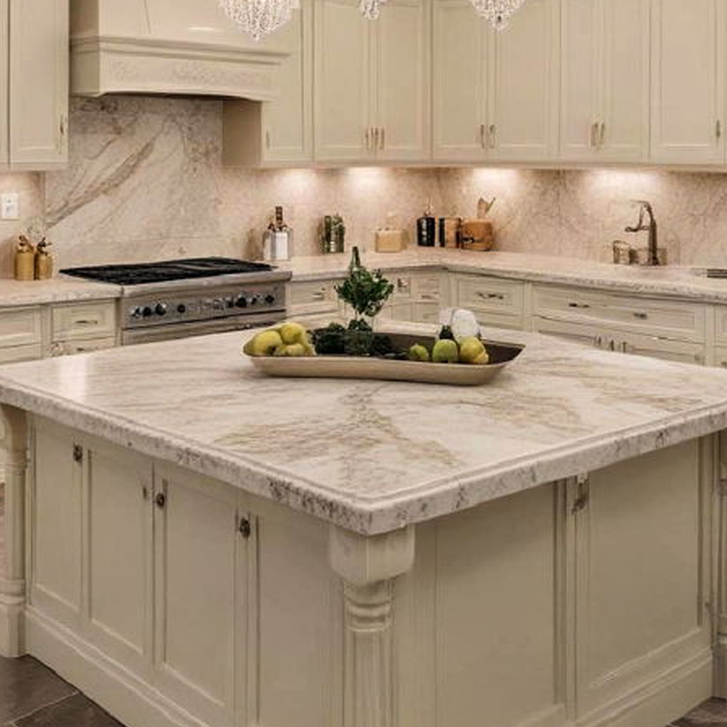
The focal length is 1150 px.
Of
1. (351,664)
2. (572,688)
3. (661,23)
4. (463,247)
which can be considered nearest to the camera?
(351,664)

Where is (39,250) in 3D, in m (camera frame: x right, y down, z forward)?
(-1.54, -0.54, 5.60)

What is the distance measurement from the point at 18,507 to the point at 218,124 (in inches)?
126

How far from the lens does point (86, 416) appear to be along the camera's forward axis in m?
2.91

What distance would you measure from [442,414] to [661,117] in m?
3.25

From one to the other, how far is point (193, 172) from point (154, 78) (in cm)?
82

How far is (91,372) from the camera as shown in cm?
338

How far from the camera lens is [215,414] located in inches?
113

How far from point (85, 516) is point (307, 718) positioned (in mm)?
1041

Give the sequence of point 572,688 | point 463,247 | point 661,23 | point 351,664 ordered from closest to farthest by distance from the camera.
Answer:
point 351,664
point 572,688
point 661,23
point 463,247

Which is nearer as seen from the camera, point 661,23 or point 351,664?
point 351,664

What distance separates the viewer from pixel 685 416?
2773 mm

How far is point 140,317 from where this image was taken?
17.5 feet

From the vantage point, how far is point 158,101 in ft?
19.8

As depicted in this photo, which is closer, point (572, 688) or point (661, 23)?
point (572, 688)

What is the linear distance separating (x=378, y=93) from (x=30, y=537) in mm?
3718

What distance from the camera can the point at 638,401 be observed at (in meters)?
2.90

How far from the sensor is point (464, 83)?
6507 mm

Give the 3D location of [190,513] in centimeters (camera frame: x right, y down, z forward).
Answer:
(-42, 37, 289)

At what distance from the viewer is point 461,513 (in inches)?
101

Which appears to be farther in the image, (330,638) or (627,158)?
(627,158)

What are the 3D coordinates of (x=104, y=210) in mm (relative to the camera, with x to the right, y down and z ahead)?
(-1313, -782, 5921)

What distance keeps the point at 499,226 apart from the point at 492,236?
9 cm
